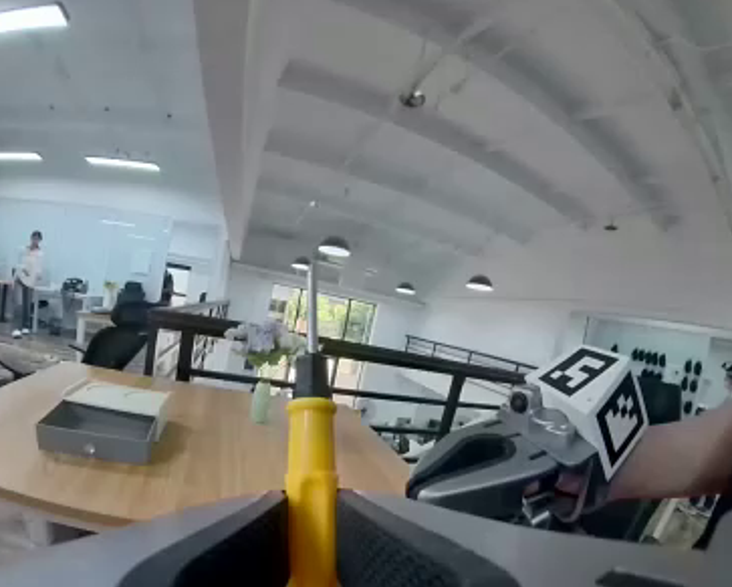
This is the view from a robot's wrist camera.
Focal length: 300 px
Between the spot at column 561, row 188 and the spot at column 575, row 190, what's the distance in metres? 0.22 m
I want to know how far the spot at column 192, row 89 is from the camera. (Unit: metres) 3.11 m
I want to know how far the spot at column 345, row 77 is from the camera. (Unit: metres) 3.12 m
